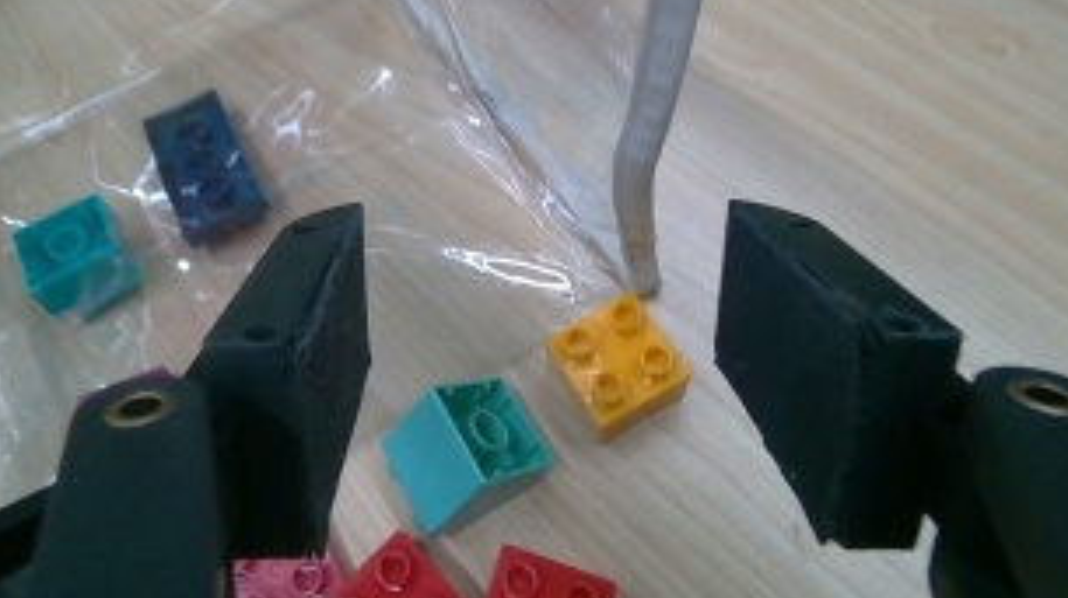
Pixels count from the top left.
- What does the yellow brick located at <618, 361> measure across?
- It measures about 3.1 centimetres.
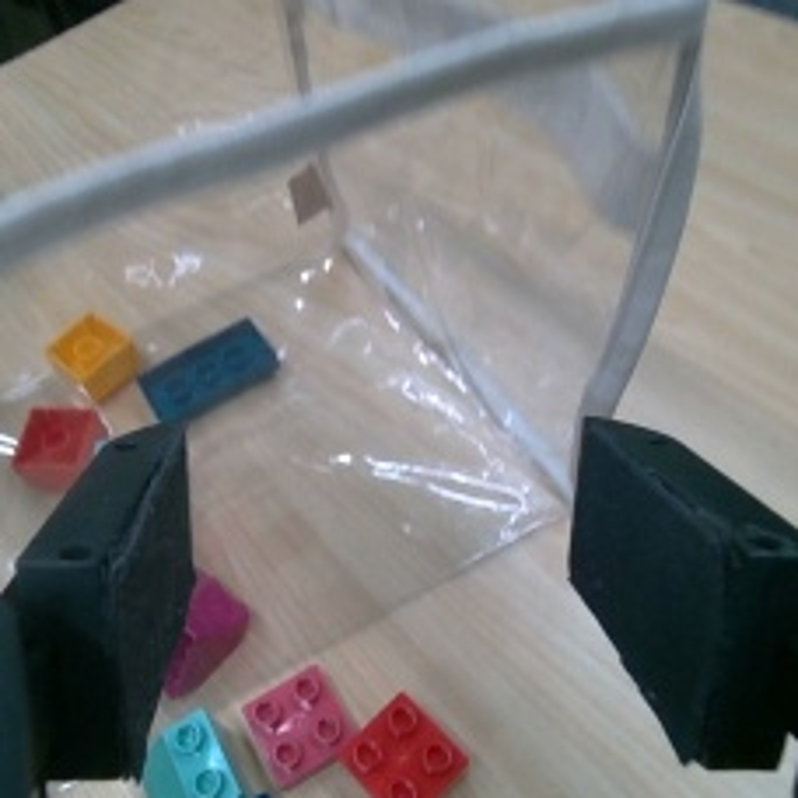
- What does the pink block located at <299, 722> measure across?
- It measures about 3.3 centimetres.
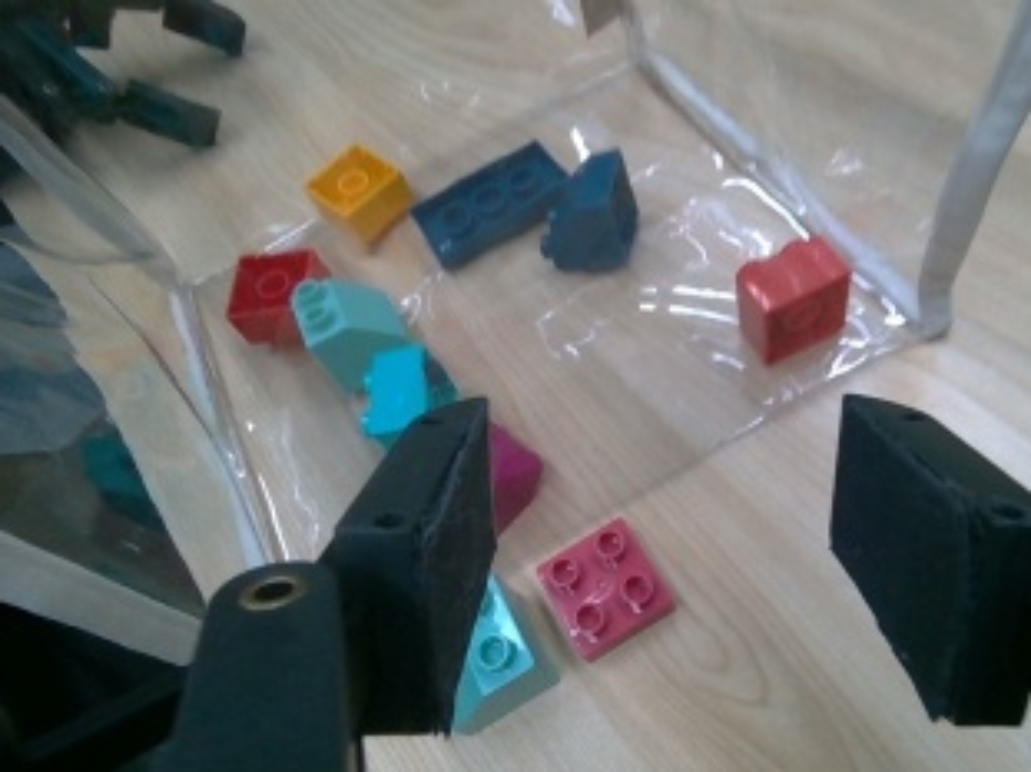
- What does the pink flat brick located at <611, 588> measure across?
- It measures about 3.1 centimetres.
